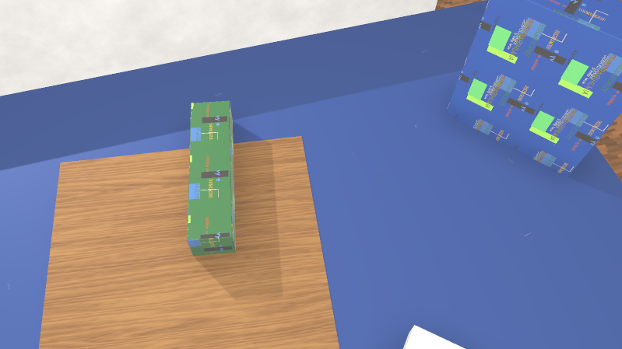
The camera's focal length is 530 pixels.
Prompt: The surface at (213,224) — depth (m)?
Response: 0.586 meters

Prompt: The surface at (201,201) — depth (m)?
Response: 0.601 meters

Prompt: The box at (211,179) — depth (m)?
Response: 0.616 meters

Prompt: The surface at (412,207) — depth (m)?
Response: 0.653 meters

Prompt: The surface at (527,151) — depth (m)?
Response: 0.691 meters

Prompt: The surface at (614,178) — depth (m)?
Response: 0.684 meters

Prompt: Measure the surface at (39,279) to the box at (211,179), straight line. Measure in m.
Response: 0.221 meters

